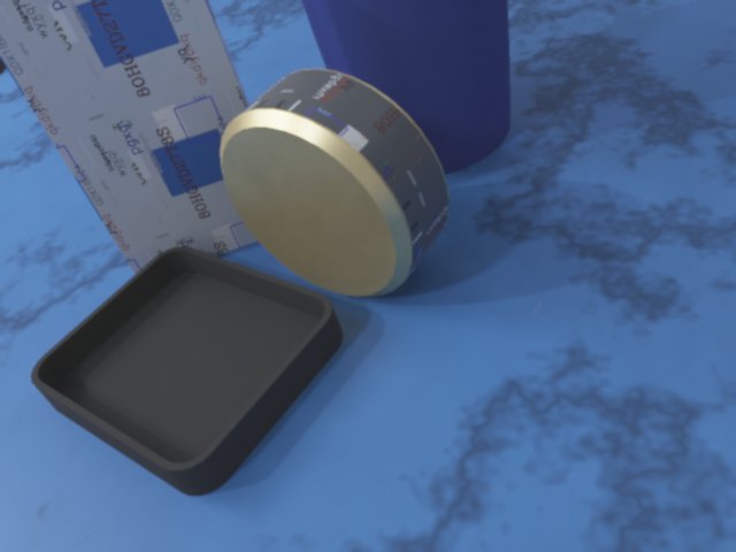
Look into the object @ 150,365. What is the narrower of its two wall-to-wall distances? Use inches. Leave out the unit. 3.1
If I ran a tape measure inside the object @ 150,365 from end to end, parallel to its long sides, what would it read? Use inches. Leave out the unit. 3.7
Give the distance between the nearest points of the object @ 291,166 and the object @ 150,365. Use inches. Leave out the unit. 0.4
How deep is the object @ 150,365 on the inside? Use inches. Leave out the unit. 0.5
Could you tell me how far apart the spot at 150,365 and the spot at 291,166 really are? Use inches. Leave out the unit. 4.0
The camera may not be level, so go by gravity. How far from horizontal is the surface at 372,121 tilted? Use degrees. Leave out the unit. 41
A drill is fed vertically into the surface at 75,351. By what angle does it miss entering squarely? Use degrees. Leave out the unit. 90
